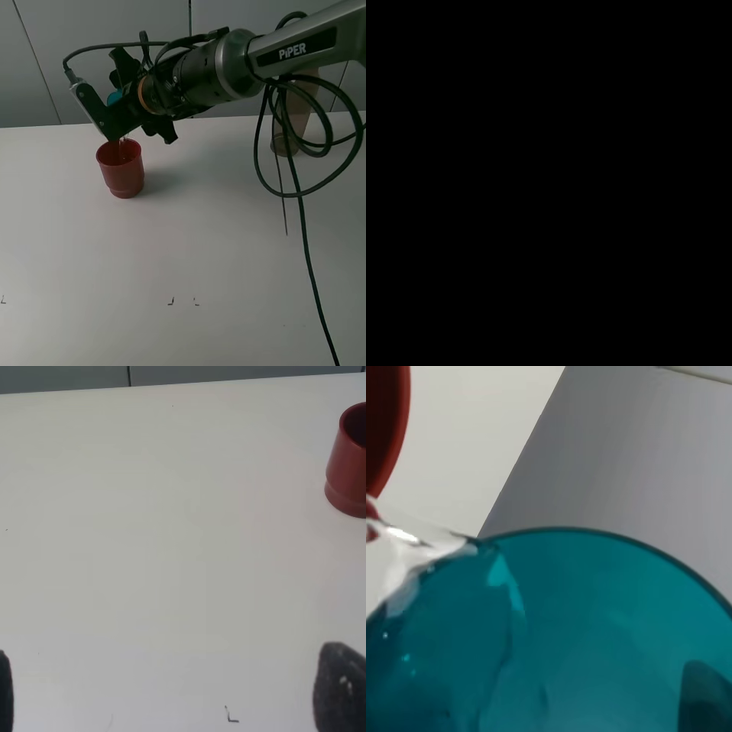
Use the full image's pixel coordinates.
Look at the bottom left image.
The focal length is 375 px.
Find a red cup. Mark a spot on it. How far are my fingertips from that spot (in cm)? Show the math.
Where the fingertips would meet: pixel (159, 659), depth ≈ 11.7 cm
Red cup: pixel (358, 461), depth ≈ 39.3 cm
Ahead = object depth - fingertip depth = 39.3 - 11.7 = 27.6 cm
Right of the fingertips ≈ 22.0 cm
Down from the fingertips ≈ -11.2 cm
Total distance = √(ahead² + right² + down²) = √(27.6² + 22.0² + (-11.2)²) = 37.0 cm
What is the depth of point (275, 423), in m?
0.564
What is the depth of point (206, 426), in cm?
57.0
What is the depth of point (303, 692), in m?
0.332
